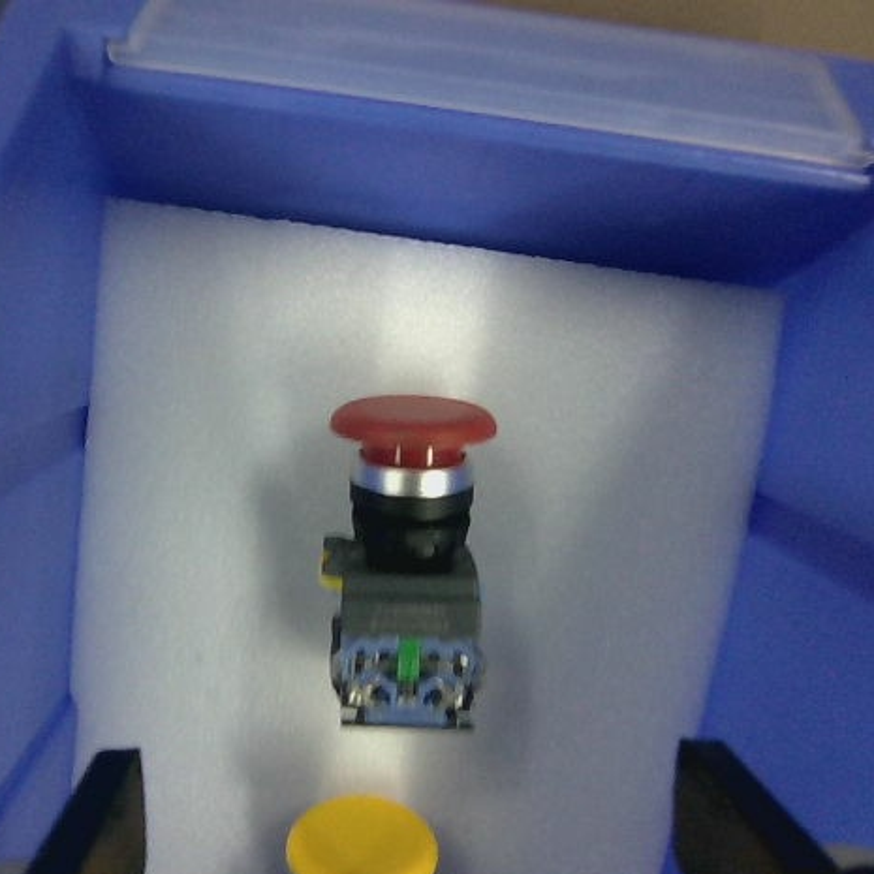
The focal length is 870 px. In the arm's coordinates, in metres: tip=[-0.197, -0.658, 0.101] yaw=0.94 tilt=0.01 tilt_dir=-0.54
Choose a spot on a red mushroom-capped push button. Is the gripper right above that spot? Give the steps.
Red mushroom-capped push button: at (405, 431)
Where the gripper would land: (390, 668)
Gap right in the picture ~ 0.005 m
Gap up in the picture ~ 0.057 m
Picture right, in the arm's axes = (cos(yaw), sin(yaw)) = (cos(0.94), sin(0.94)) = (0.590, 0.808)
Picture up, in the arm's axes = (-sin(yaw), cos(yaw)) = (-0.808, 0.590)
Move = gap right * picture right + gap up * picture up = 0.005 * (0.590, 0.808) + 0.057 * (-0.808, 0.590) = (-0.043, 0.038) m
Goal = tip + move = (-0.197, -0.658) + (-0.043, 0.038) = (-0.240, -0.620) m
Length of the move = sqrt((-0.043)**2 + 0.038**2) = 0.057 m
Lined up (within 0.02 m)? 0.057 >= 0.02, so no
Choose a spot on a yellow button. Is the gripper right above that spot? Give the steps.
Yellow button: at (356, 846)
Where the gripper would land: (390, 668)
Gap right in the picture ~ -0.008 m
Gap up in the picture ~ -0.053 m
Picture right, in the arm's axes = (cos(yaw), sin(yaw)) = (cos(0.94), sin(0.94)) = (0.590, 0.808)
Picture up, in the arm's axes = (-sin(yaw), cos(yaw)) = (-0.808, 0.590)
Move = gap right * picture right + gap up * picture up = -0.008 * (0.590, 0.808) + (-0.053) * (-0.808, 0.590) = (0.038, -0.038) m
Goal = tip + move = (-0.197, -0.658) + (0.038, -0.038) = (-0.159, -0.696) m
Length of the move = sqrt(0.038**2 + (-0.038)**2) = 0.054 m
Lined up (within 0.02 m)? 0.054 >= 0.02, so no
